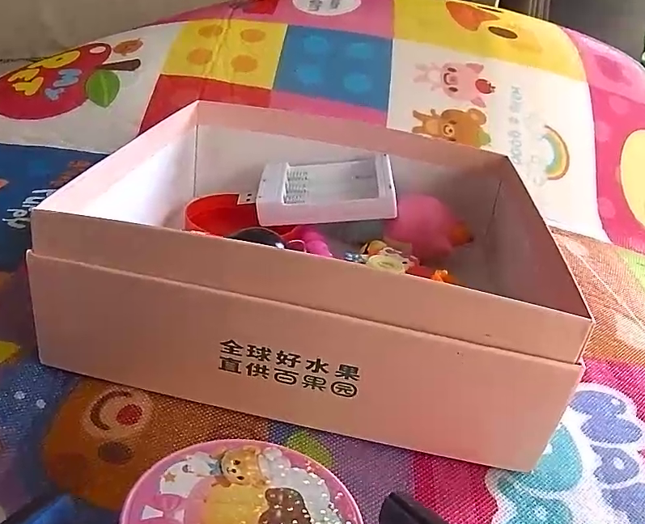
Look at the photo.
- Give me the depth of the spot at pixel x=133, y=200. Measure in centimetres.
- 29.2 centimetres
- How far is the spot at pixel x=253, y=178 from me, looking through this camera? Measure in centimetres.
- 38.5 centimetres
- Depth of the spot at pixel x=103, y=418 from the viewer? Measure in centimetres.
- 20.6 centimetres
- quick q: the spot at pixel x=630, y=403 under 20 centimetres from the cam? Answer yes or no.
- No
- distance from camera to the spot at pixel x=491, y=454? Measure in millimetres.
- 211 millimetres
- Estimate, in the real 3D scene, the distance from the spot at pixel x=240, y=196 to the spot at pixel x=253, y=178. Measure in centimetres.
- 2.5 centimetres
